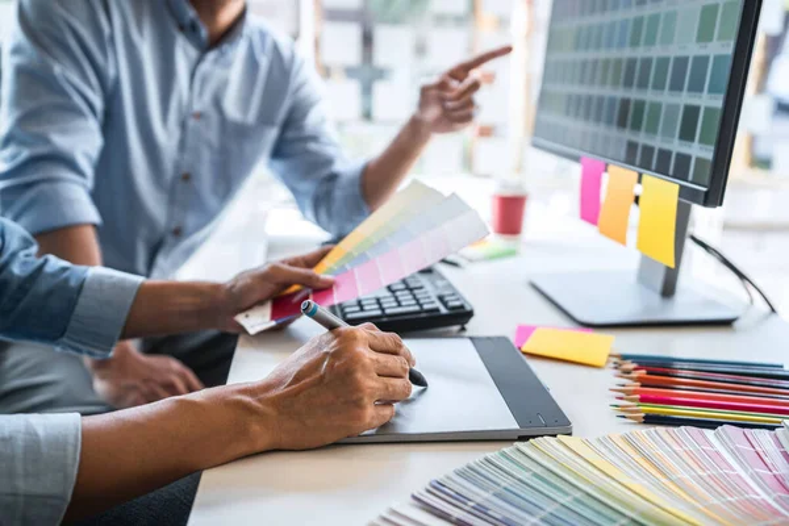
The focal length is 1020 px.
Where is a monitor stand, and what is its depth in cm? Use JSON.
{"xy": [634, 293], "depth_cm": 102.7}
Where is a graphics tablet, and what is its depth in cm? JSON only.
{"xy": [471, 397], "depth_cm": 77.8}
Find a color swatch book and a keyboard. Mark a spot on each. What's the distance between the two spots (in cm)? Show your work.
Color swatch book: pixel (383, 251), depth ≈ 93.6 cm
Keyboard: pixel (410, 305), depth ≈ 92.9 cm
Gap in the image plane ≈ 5.5 cm
Depth gap = 93.6 - 92.9 = 0.7 cm
Distance = √(gap in the image plane² + depth gap²) = √(5.5² + 0.7²) = 5.5 cm
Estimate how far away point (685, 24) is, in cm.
90.7
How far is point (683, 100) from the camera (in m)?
0.904
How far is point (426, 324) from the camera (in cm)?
91.3
